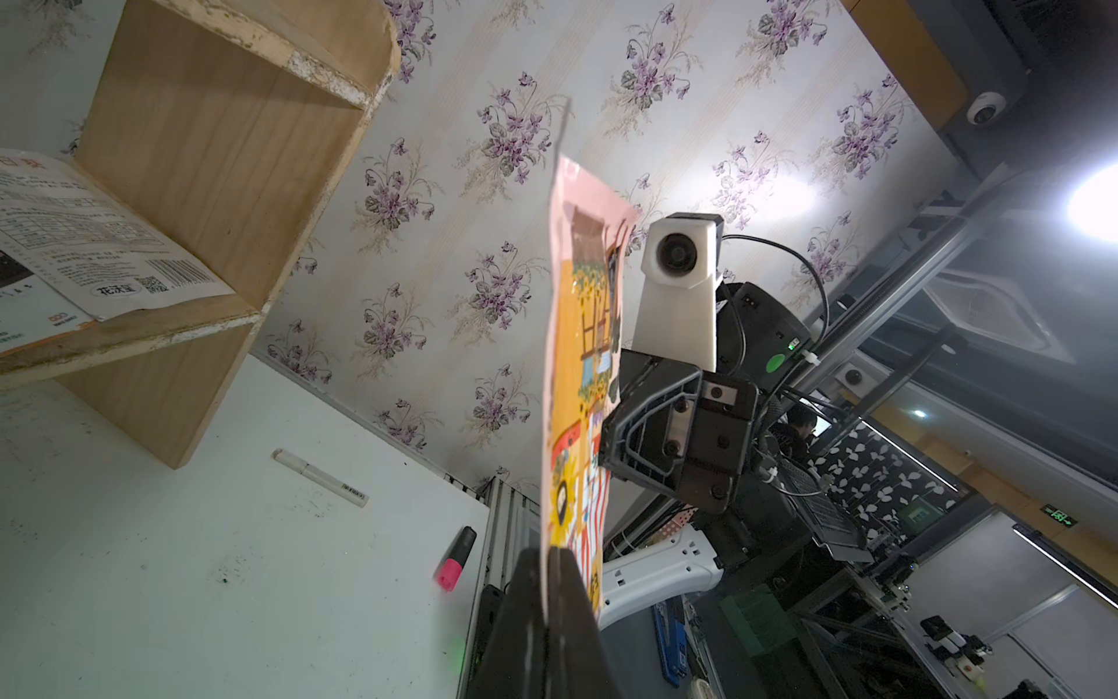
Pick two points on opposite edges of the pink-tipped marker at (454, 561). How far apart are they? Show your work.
Real size ≈ 9.7 cm
Opposite edges: (442, 588), (471, 528)
Size in the image = √((471 - 442)² + (588 - 528)²) = 67 px
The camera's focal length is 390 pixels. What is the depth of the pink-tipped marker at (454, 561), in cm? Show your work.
Distance = focal length · real size / size in the image = 390 · 9.7 / 67 = 56.5 cm
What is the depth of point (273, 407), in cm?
56.5
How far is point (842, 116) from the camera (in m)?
0.640
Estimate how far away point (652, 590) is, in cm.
46.1
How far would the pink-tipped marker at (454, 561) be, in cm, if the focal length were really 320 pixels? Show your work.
Distance = focal length · real size / size in the image = 320 · 9.7 / 67 = 46.3 cm
